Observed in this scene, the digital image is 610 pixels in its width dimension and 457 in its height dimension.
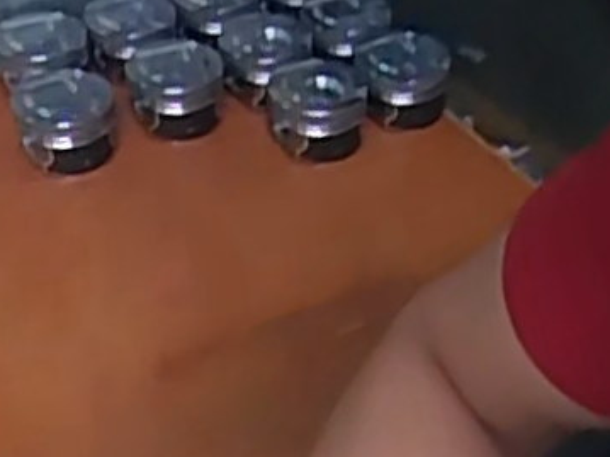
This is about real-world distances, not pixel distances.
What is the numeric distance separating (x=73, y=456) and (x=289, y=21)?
49.2cm

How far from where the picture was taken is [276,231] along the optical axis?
91.4 centimetres

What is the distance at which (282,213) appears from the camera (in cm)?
93.0

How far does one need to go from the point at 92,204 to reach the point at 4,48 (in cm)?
18.3

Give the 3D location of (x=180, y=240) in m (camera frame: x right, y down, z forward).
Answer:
(-0.097, 0.009, 0.902)

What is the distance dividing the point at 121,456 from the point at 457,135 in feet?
1.428

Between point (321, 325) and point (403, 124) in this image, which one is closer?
point (321, 325)

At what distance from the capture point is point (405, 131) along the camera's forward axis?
0.991 m

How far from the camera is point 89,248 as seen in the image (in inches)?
34.88

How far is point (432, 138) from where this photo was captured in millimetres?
1000

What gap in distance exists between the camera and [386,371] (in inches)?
17.14

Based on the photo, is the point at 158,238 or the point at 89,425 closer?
the point at 89,425

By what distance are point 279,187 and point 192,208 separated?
0.073m

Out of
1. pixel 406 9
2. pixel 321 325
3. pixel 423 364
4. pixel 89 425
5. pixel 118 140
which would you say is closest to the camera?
pixel 423 364

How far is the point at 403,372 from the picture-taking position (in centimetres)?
43.0

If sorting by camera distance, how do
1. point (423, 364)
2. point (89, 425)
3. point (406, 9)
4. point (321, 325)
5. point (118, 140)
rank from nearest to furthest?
point (423, 364)
point (89, 425)
point (321, 325)
point (118, 140)
point (406, 9)

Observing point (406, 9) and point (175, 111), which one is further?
point (406, 9)

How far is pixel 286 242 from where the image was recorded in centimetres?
90.1

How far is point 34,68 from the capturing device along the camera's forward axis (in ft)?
3.218

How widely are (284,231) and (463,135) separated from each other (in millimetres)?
202

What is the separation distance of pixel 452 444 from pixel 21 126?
626 mm

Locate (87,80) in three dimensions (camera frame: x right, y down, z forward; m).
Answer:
(-0.183, -0.124, 0.968)

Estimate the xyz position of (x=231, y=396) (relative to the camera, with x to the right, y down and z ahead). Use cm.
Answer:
(-5.0, 11.5, 78.6)
